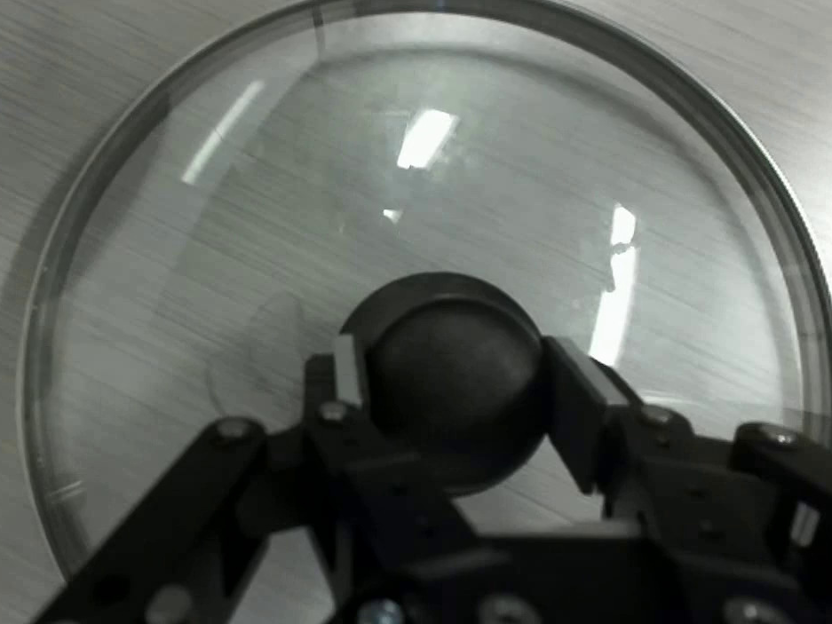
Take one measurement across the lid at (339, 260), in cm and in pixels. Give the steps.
True size ≈ 24.7 cm
Endpoints: (29, 310), (788, 188)
Apparent size = √((788 - 29)² + (310 - 188)²) = 769 px
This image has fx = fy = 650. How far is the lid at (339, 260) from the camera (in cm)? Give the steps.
Depth = focal length × true size / apparent size = 650 × 24.7 / 769 = 20.9 cm
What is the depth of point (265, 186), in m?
0.218
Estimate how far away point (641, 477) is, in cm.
10.5
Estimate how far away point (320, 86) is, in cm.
21.7
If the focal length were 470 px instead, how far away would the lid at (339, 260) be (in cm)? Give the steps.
Depth = focal length × true size / apparent size = 470 × 24.7 / 769 = 15.1 cm
